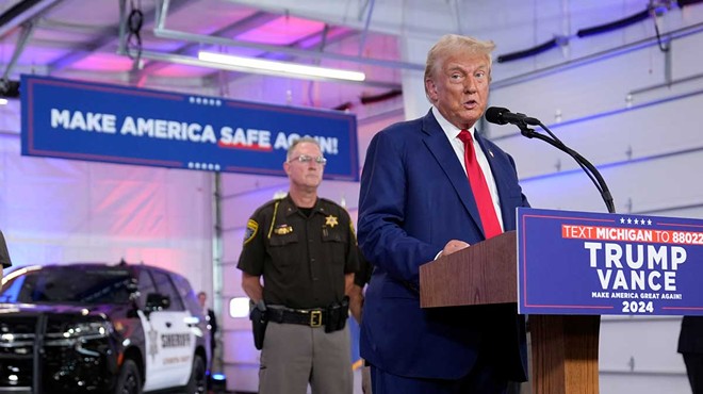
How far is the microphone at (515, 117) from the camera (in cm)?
351.2
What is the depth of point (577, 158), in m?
3.424
